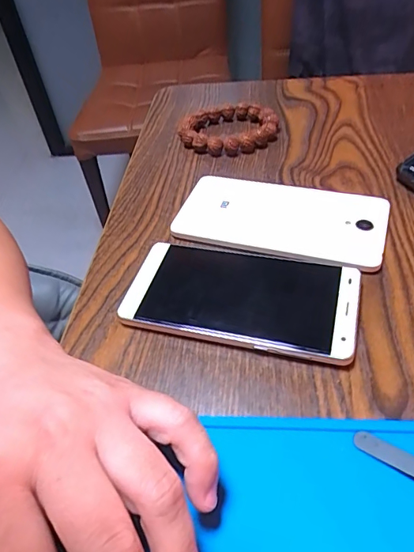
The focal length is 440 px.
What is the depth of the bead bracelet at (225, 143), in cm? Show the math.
Edges: (177, 135), (278, 122)
Actual size across the line of sight ≈ 9.7 cm
Size in pixels = √((278 − 177)² + (135 − 122)²) = 102 px
Depth = focal length × actual size / size in pixels = 440 × 9.7 / 102 = 41.8 cm
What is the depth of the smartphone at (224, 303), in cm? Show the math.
Edges: (129, 286), (357, 319)
Actual size across the line of sight ≈ 14.6 cm
Size in pixels = √((357 − 129)² + (319 − 286)²) = 230 px
Depth = focal length × actual size / size in pixels = 440 × 14.6 / 230 = 27.9 cm
